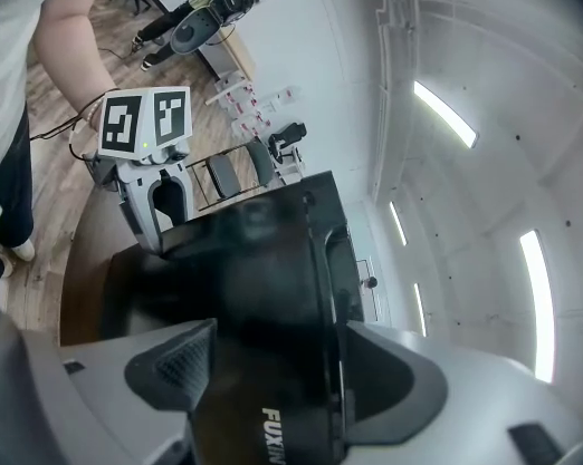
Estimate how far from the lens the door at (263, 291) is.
12.9 cm.

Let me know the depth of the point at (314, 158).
438.2 cm.

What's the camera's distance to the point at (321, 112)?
325.4 cm.

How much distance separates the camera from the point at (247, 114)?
270.3 cm.

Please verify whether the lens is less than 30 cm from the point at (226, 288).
Yes.

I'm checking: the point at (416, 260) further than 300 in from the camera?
No.

